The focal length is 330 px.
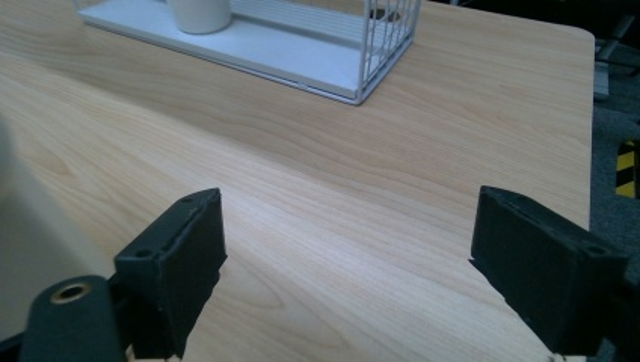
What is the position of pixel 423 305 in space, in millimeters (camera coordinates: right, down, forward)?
(57, 68, 179)

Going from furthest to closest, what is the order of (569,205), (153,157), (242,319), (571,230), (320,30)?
1. (320,30)
2. (153,157)
3. (569,205)
4. (242,319)
5. (571,230)

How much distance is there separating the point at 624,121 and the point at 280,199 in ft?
5.391

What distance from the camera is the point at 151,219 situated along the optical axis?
0.713ft

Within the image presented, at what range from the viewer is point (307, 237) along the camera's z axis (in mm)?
208

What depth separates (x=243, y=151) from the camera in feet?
0.858

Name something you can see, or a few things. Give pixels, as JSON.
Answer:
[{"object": "beige cup", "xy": [201, 14]}]

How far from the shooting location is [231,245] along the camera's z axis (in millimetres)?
204

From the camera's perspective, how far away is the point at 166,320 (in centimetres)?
6.1

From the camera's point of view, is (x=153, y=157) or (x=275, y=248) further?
(x=153, y=157)

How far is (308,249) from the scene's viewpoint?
7.96 inches

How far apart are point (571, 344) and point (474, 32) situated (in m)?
0.432

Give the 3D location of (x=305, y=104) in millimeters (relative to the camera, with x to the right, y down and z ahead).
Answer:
(-13, -70, 304)

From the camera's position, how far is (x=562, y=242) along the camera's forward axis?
63 millimetres

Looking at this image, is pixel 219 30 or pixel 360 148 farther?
pixel 219 30

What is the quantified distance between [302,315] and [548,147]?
0.237 metres

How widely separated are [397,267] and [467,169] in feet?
0.340

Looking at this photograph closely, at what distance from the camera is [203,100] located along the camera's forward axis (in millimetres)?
309
